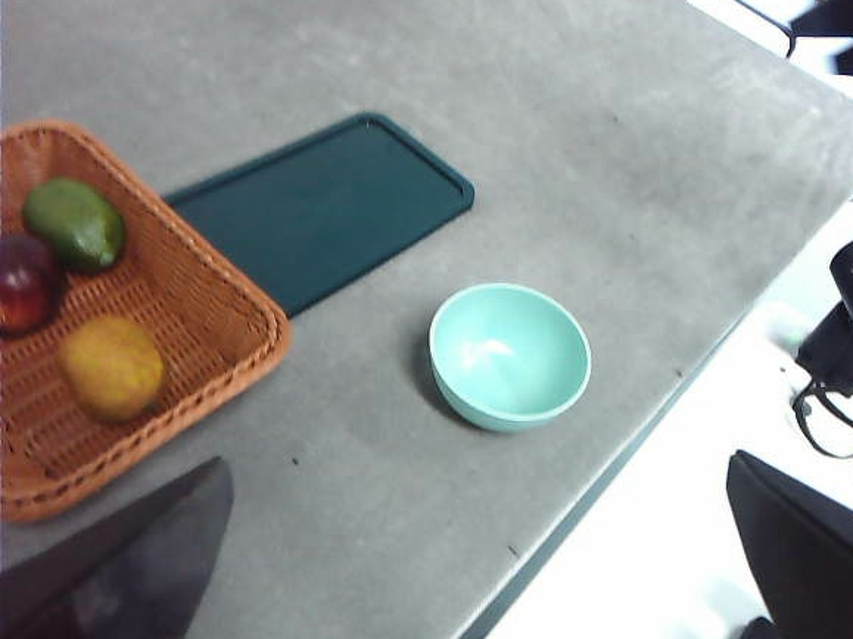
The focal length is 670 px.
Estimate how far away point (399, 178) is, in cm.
64.8
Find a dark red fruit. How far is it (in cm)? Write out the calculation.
Pixel: (27, 280)
Endpoints: (32, 236), (32, 332)
Size in the image = 332 - 236 = 96 px
True size ≈ 6.4 cm
Depth = focal length * true size / size in the image = 670 * 6.4 / 96 = 44.7 cm
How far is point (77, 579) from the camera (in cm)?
8.2
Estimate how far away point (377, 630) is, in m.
0.401
